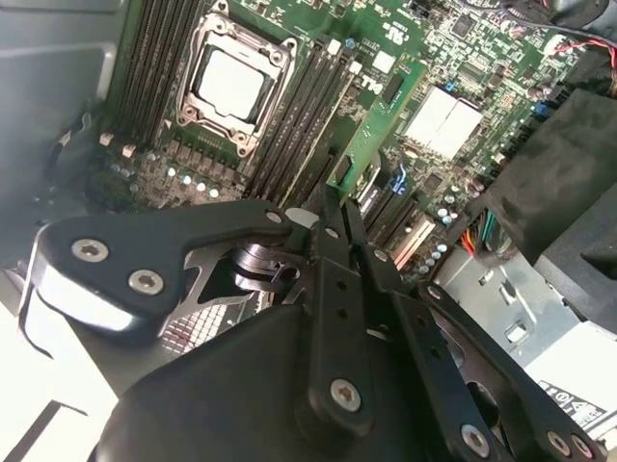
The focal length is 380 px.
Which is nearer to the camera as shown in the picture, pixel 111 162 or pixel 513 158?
pixel 513 158

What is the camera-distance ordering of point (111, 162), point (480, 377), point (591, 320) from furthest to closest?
point (111, 162), point (591, 320), point (480, 377)

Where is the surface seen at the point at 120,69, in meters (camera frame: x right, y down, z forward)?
(-0.149, -0.127, 0.302)

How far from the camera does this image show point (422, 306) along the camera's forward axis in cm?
10.4

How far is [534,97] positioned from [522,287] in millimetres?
143

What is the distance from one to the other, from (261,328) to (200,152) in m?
0.272

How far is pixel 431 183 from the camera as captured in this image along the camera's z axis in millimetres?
322

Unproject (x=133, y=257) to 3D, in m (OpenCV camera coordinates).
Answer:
(-0.035, 0.006, 0.078)

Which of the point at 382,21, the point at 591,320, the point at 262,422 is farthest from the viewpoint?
the point at 382,21

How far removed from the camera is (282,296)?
0.384ft

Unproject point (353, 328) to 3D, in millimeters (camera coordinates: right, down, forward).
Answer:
(10, 22, 83)

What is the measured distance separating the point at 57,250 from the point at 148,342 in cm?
2.4

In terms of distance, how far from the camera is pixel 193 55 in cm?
28.9

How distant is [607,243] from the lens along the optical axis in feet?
0.640

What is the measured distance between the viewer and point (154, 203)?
1.179 feet

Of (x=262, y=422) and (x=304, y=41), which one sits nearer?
(x=262, y=422)

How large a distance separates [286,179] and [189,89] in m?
0.106

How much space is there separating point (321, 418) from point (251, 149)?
28.4 centimetres

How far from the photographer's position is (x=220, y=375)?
0.067 m

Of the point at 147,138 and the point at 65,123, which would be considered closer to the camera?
the point at 65,123

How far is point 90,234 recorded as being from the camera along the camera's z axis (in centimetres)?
7.7

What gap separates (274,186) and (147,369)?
0.273 m

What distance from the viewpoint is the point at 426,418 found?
0.071 metres
